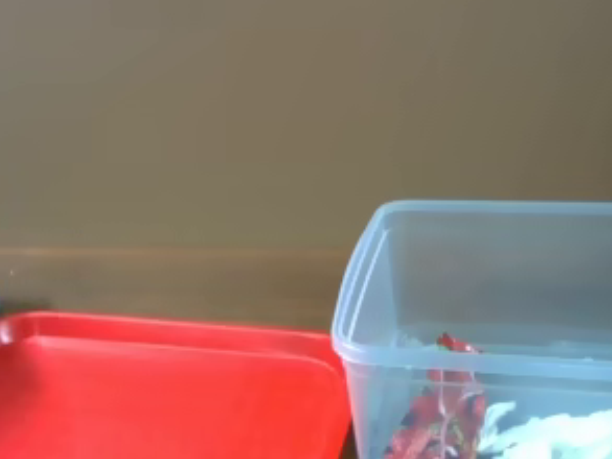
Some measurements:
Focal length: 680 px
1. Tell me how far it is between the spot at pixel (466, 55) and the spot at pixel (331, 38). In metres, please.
approximately 0.113 metres
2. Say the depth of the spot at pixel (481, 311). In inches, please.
approximately 17.8 inches
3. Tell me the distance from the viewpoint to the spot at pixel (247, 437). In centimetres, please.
approximately 38.9 centimetres
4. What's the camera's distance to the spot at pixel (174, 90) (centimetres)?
approximately 61.4 centimetres
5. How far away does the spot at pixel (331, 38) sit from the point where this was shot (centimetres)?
approximately 57.1 centimetres
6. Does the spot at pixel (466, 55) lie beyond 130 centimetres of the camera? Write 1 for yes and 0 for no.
0
